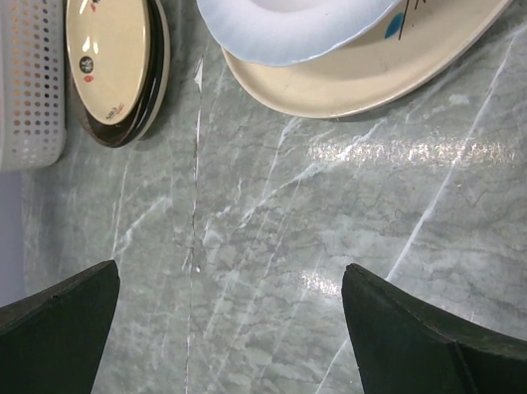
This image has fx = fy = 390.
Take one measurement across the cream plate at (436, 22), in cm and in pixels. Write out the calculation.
Physical size: about 14.0 cm
Edge pixels: (251, 95), (499, 14)
Apparent size = sqrt((499 - 251)^2 + (95 - 14)^2) = 261 px
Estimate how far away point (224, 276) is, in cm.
31.5
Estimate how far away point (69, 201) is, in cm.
53.7
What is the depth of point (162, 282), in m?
0.38
